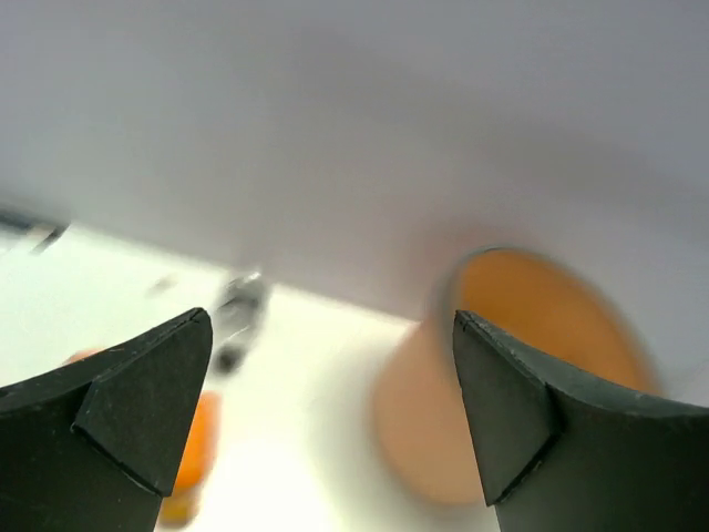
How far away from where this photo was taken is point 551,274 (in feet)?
1.664

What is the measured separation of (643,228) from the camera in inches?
21.39

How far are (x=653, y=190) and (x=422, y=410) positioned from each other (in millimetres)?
371

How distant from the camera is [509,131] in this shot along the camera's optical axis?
0.461 m

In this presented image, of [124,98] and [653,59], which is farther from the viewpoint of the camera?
[124,98]

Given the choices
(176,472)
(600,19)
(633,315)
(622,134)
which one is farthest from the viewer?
(633,315)

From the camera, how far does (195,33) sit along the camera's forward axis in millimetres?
409

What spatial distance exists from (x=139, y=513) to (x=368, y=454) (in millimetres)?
484

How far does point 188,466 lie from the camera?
0.421m

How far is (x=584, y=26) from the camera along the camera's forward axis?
386 mm

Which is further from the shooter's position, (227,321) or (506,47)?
(227,321)

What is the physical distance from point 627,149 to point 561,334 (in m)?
0.222

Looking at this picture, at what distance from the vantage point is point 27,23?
413 mm

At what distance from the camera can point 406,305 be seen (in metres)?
0.684

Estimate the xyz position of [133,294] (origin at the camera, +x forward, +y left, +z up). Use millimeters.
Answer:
(571, 281, -32)

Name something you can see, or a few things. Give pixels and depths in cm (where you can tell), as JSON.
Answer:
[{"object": "bin", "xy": [421, 421], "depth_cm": 44.5}, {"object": "grey-labelled bottle", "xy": [238, 316], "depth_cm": 54.5}, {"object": "orange bottle", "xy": [188, 454]}]

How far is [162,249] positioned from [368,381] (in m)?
0.350

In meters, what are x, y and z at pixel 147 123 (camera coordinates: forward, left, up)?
(0.482, 0.221, 0.164)
